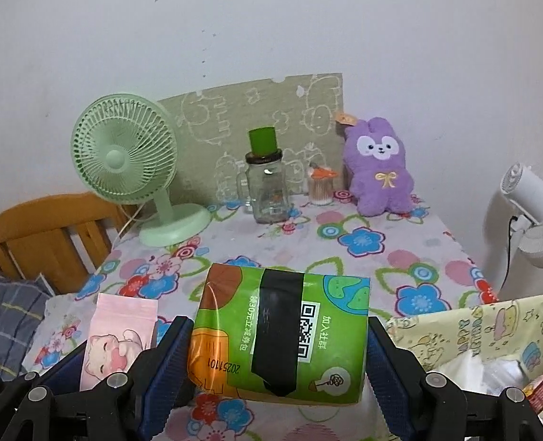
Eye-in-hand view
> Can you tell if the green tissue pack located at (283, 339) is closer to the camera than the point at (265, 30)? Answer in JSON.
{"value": true}
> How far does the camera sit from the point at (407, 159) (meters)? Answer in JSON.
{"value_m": 0.659}
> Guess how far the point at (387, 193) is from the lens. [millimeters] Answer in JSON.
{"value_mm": 544}
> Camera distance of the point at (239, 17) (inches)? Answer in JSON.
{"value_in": 20.8}
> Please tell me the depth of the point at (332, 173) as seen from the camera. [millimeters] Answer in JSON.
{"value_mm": 594}
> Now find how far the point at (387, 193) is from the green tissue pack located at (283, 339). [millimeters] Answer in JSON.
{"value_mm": 507}
